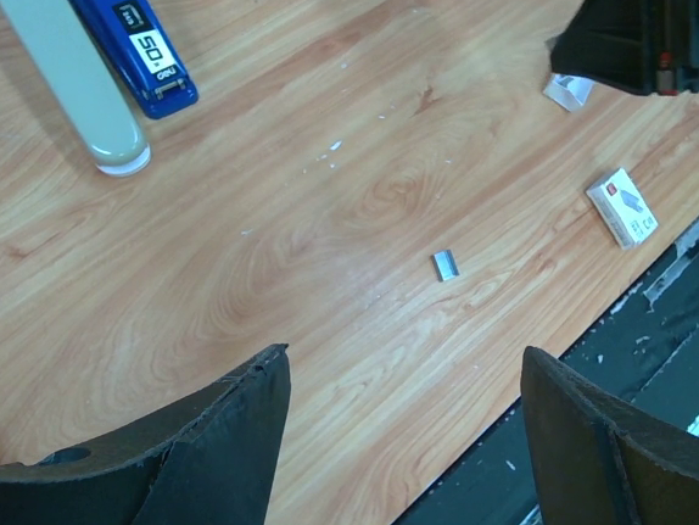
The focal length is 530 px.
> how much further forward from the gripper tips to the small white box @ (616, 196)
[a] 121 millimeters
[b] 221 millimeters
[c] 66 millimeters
[b]
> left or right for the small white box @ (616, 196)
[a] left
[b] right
[b]
